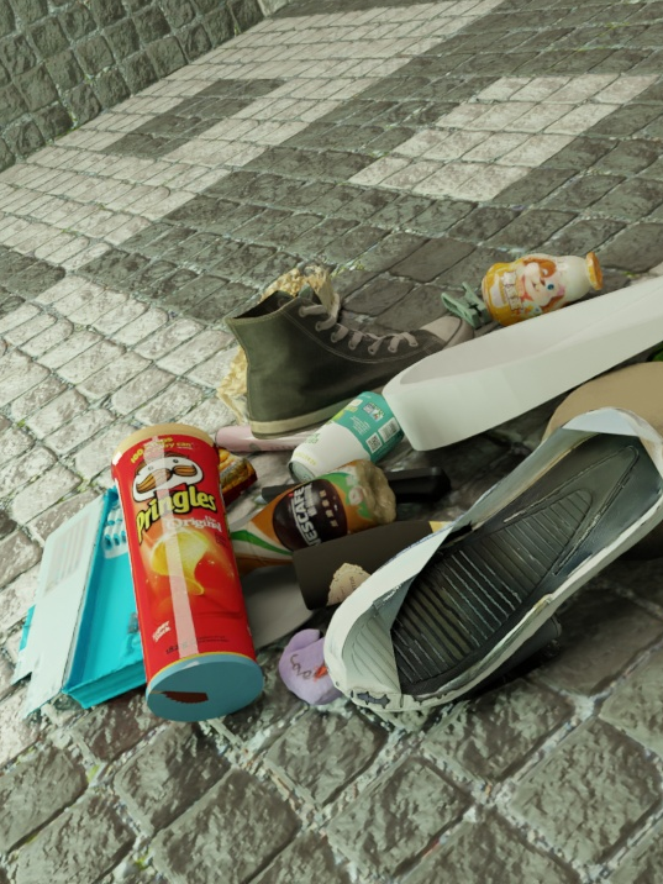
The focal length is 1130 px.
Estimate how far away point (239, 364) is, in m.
1.177
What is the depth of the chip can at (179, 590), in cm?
84.0
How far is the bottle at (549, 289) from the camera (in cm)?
107.5
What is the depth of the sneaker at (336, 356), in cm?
105.2
